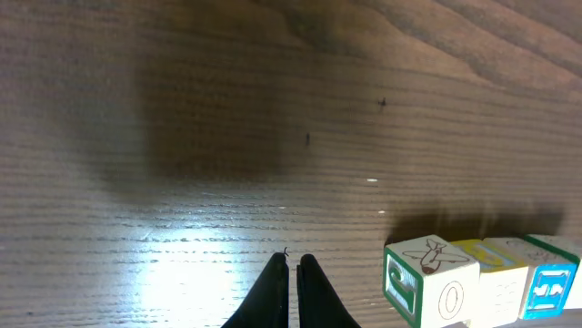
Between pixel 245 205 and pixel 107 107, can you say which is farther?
pixel 245 205

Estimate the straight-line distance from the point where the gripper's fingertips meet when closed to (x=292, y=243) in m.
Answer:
0.039

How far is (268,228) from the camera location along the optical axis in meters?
0.129

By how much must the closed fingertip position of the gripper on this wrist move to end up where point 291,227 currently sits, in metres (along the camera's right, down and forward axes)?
(0.000, -0.006, 0.037)

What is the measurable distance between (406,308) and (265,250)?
7.0 centimetres

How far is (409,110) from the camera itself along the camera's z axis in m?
0.138

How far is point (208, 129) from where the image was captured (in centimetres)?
11.3

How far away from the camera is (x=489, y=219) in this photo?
6.66 inches

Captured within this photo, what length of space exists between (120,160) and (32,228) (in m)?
0.038

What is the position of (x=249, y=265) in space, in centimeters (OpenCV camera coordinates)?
(-1.9, 4.4, 13.0)

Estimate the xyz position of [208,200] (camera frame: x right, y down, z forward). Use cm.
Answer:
(-3.4, 1.4, 11.9)

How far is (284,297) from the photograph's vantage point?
0.074 metres

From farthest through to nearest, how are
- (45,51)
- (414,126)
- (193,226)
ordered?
(414,126), (193,226), (45,51)

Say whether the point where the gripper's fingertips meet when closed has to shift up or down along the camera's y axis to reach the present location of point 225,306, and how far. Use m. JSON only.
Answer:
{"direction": "down", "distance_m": 0.029}

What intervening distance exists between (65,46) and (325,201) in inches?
4.39

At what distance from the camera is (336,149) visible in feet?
0.430

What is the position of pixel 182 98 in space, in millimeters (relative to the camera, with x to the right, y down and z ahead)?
(-41, -24, 109)

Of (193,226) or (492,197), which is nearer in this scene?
(193,226)

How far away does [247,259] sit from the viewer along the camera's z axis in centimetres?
12.9

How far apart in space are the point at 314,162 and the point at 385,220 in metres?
0.050

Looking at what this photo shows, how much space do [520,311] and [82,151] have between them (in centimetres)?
20.6

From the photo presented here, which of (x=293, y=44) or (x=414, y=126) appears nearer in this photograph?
(x=293, y=44)

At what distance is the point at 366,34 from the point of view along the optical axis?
0.407 ft

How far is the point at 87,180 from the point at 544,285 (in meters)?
0.209

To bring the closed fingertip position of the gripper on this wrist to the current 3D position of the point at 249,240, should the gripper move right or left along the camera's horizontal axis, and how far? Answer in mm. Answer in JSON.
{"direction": "left", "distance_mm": 18}

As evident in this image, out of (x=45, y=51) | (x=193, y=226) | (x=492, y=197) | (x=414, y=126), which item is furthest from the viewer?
(x=492, y=197)

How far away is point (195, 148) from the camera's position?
4.47 inches
